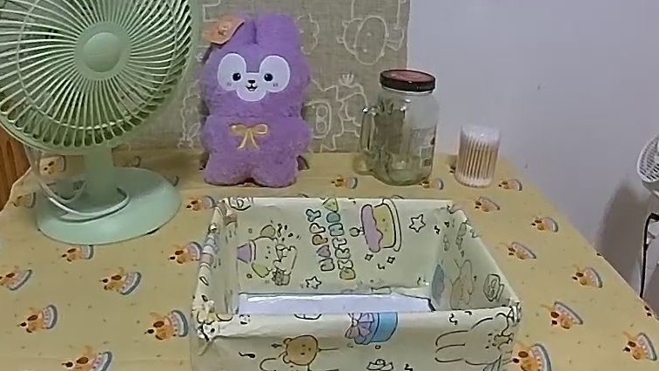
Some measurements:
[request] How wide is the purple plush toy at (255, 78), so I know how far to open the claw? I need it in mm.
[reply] 123
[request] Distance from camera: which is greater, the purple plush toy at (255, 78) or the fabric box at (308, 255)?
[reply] purple plush toy
